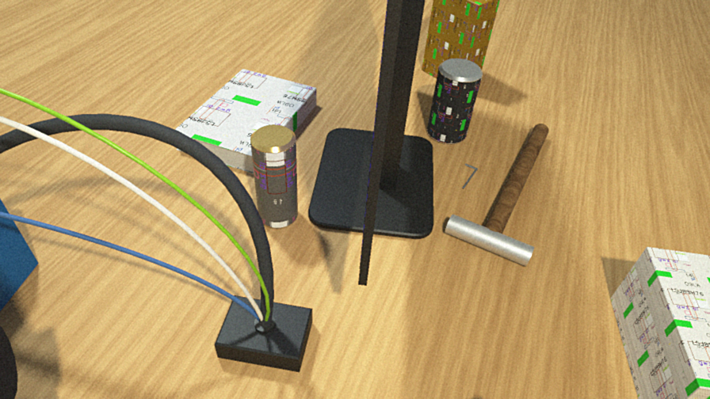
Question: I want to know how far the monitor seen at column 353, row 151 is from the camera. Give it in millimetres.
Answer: 774 millimetres

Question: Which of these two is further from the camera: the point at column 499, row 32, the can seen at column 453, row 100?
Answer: the point at column 499, row 32

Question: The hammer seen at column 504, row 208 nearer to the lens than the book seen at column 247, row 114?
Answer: yep

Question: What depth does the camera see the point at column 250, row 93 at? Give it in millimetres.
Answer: 830 millimetres

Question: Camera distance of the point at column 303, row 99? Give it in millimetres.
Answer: 828 millimetres

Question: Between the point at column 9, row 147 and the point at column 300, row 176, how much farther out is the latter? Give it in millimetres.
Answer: 308 millimetres

